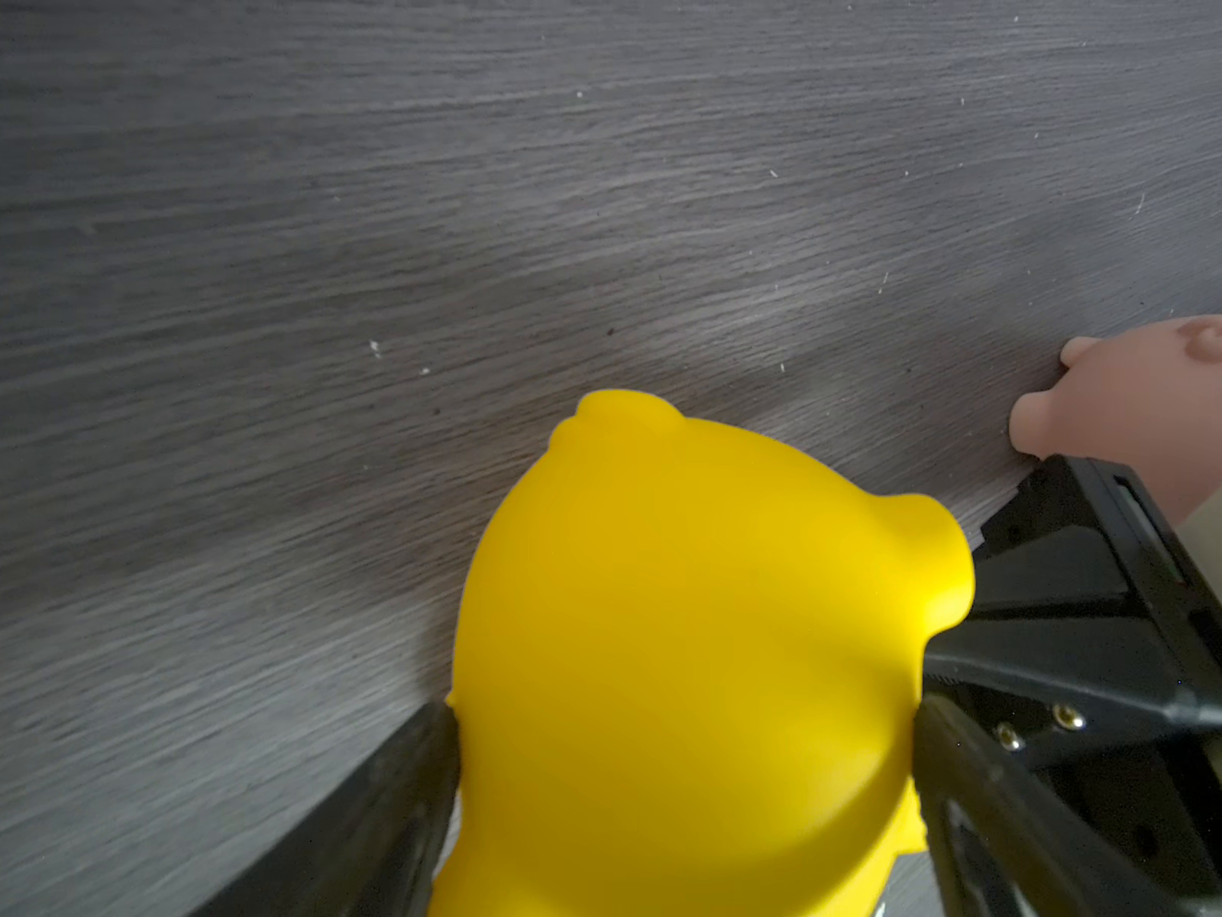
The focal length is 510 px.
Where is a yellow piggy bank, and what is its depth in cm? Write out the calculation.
Position in the image: (704, 603)
Opposite edges: (456, 646), (919, 695)
Span in pixels = sqrt((919 - 456)^2 + (695 - 646)^2) = 466 px
Real span ≈ 8.2 cm
Depth = focal length * real span / span in pixels = 510 * 8.2 / 466 = 9.0 cm
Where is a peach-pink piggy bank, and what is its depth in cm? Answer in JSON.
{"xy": [1152, 393], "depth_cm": 19.9}
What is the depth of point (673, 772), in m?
0.08
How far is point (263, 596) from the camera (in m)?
0.12
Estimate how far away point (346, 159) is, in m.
0.12
